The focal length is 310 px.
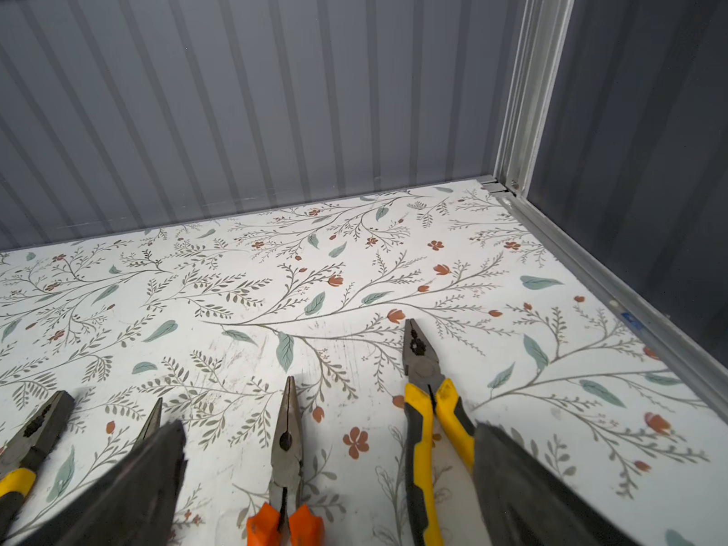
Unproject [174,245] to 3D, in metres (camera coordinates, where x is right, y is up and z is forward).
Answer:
(-0.258, 0.036, 0.390)

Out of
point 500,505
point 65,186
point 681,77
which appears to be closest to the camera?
point 500,505

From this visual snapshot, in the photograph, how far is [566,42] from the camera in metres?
0.398

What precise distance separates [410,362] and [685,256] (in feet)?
0.873

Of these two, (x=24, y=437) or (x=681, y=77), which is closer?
(x=24, y=437)

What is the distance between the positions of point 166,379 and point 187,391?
25 mm

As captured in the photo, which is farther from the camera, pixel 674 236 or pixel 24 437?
pixel 674 236

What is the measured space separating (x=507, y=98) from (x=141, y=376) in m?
0.545

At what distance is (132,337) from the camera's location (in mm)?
268

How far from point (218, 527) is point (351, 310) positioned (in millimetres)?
169

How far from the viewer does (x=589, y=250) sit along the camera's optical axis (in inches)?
15.43

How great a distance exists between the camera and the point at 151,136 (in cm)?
42.1

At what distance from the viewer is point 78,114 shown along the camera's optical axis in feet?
1.287

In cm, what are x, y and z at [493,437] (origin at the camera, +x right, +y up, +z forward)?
(3.8, -4.6, 9.7)

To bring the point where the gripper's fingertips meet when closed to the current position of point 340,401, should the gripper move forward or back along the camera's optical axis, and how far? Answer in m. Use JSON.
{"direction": "forward", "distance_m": 0.121}

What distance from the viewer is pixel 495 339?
0.252m

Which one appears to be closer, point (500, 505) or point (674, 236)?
point (500, 505)

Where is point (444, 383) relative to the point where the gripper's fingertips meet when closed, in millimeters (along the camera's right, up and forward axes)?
(61, -17, 110)

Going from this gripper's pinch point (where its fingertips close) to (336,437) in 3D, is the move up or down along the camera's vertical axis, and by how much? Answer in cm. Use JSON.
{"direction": "down", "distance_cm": 5.0}

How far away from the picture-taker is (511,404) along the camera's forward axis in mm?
213

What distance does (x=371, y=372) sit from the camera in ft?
0.765

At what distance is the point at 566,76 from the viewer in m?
0.402

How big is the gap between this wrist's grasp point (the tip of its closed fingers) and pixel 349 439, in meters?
0.114

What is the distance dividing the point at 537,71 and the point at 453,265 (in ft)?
0.982

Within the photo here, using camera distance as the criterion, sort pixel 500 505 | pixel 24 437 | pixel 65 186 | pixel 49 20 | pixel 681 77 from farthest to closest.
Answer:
1. pixel 65 186
2. pixel 49 20
3. pixel 681 77
4. pixel 24 437
5. pixel 500 505

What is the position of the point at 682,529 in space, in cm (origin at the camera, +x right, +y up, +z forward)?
(14.9, -11.3, 16.5)

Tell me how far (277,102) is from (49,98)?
31.7 centimetres
